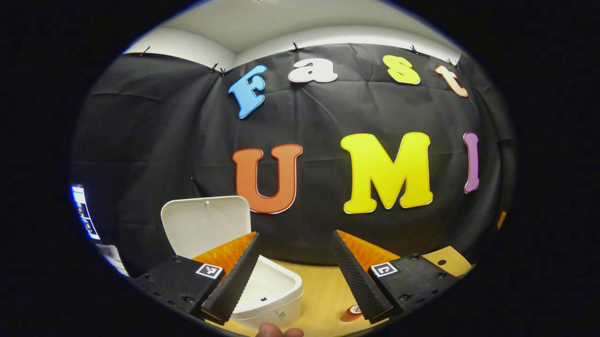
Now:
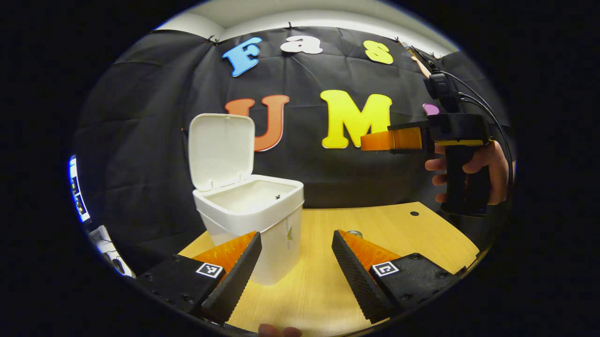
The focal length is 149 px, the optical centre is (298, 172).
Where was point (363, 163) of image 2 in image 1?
[395, 228]
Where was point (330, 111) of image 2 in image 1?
[354, 166]
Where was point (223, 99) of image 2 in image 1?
[231, 148]
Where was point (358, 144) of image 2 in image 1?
[389, 205]
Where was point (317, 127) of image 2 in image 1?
[338, 187]
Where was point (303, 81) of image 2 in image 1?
[318, 122]
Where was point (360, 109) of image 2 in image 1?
[392, 158]
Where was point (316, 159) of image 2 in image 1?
[337, 224]
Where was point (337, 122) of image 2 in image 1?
[363, 180]
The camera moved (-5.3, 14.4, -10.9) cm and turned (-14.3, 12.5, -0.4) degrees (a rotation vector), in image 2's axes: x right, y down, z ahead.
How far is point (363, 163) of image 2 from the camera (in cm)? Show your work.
In image 1: (395, 228)
Lens distortion: too large to triangulate
Depth ≈ 59.6 cm
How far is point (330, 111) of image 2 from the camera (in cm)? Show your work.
In image 1: (354, 166)
Lens distortion: too large to triangulate
Depth ≈ 56.8 cm
